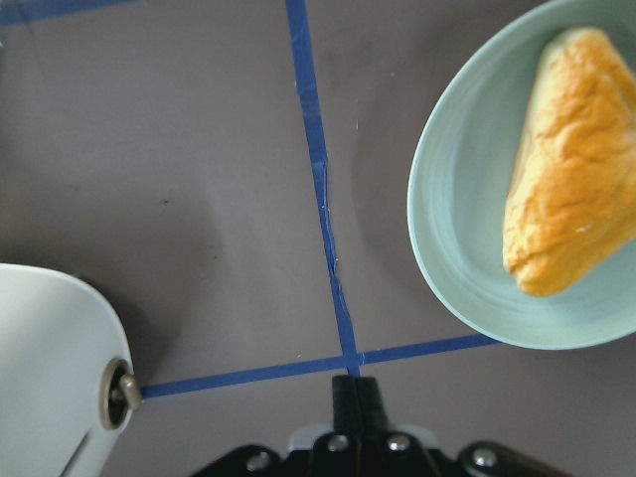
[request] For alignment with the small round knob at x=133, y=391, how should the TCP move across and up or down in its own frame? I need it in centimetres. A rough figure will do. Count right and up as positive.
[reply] (-12, -4)
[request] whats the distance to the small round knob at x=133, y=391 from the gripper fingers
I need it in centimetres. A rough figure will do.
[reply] 15
